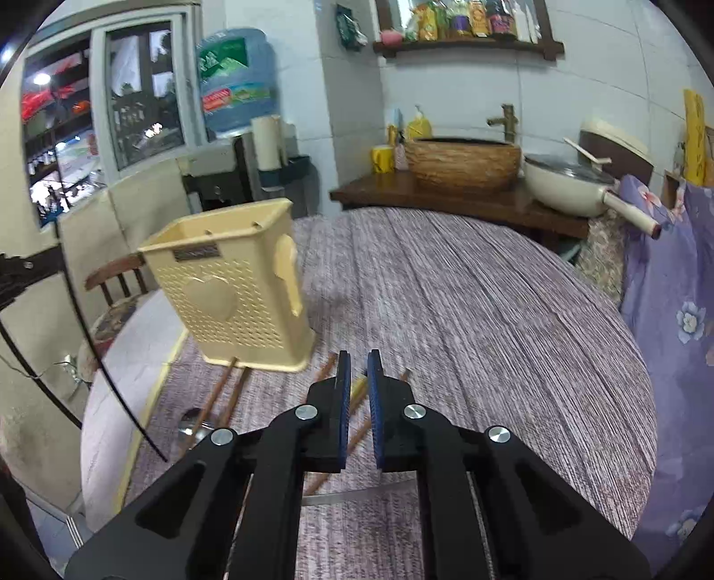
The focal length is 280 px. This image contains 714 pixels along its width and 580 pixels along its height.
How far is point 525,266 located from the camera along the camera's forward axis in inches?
14.77

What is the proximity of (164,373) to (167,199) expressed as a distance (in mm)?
836

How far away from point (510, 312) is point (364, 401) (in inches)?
8.09

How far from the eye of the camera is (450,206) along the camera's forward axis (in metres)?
0.669

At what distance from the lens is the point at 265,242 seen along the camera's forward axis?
0.606ft

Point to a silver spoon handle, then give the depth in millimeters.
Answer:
(339, 498), 157 millimeters

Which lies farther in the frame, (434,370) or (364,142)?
(364,142)

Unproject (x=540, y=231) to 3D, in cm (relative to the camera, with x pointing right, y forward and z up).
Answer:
(47.4, 58.7, 14.9)

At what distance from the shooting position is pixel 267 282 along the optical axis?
20.1 cm

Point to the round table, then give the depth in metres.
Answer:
(491, 321), 0.289 metres

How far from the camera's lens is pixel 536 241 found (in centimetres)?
60.4

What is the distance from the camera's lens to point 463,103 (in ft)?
2.744

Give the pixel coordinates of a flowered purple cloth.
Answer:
(670, 312)

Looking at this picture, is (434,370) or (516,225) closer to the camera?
(434,370)

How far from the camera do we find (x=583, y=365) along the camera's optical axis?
21.1 centimetres

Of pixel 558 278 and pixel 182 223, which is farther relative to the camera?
pixel 558 278

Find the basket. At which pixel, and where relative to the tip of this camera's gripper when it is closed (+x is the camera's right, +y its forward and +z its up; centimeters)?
(232, 290), offset (-10.2, 7.8, 3.5)

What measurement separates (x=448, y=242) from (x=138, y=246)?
3.231ft

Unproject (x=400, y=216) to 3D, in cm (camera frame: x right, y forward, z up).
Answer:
(9.4, 57.6, 15.6)

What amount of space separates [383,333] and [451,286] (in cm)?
12.3

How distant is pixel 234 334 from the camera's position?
243 millimetres
